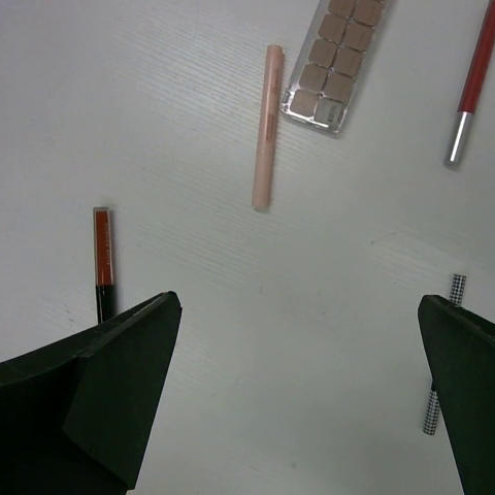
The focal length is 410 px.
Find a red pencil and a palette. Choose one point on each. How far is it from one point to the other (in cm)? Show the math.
Red pencil: at (489, 33), depth ≈ 30.5 cm
Palette: at (317, 98), depth ≈ 32.0 cm
Difference in the image plane ≈ 13.8 cm
Depth difference = 32.0 − 30.5 = 1.5 cm
Total distance = √(difference in the image plane² + depth difference²) = √(13.8² + 1.5²) = 13.9 cm
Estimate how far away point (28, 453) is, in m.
0.07
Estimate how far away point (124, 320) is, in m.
0.11
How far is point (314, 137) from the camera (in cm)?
32.7
